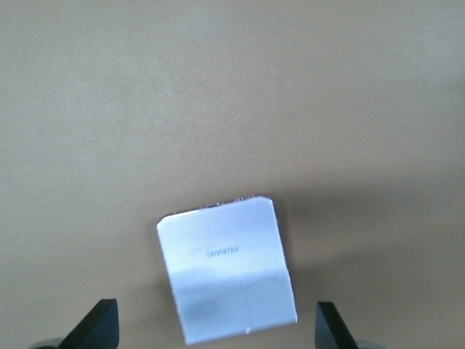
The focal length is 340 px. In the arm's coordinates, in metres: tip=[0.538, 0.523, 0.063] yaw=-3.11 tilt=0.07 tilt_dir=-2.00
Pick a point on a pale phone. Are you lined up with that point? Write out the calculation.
Pale phone: pixel (228, 269)
Spot straight below the gripper: (222, 278)
Gap right in the image ≈ 0.004 m
Gap up in the image ≈ 0.006 m
Image right, in the arm's axes = (cos(yaw), sin(yaw)) = (cos(-3.11), sin(-3.11)) = (-1.000, -0.032)
Image up, in the arm's axes = (-sin(yaw), cos(yaw)) = (0.032, -1.000)
Move = gap right × image right + gap up × image up = 0.004 × (-1.000, -0.032) + 0.006 × (0.032, -1.000) = (-0.004, -0.006) m
Goal = tip + move = (0.538, 0.523) + (-0.004, -0.006) = (0.534, 0.517) m
Distance to move = √((-0.004)² + (-0.006)²) = 0.007 m
Lined up (within 0.02 m)? 0.007 < 0.02, so yes
